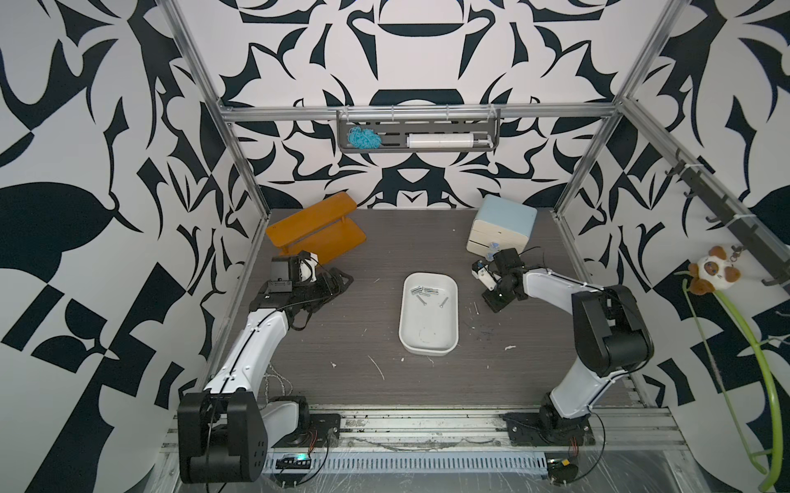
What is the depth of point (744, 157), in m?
0.607
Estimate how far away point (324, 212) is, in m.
1.020
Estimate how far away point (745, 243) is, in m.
0.580
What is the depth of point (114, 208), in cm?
60.9
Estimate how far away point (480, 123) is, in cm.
98.6
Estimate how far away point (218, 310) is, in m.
0.916
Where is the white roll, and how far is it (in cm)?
(414, 140), 91.6 cm
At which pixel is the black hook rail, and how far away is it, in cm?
(754, 245), 55.2 cm
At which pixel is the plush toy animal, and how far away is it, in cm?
(712, 272), 61.2 cm
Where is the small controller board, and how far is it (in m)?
(303, 461), 0.733 m
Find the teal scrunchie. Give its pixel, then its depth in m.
(365, 138), 0.919 m
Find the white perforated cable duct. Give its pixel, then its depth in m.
(328, 464), 0.711 m
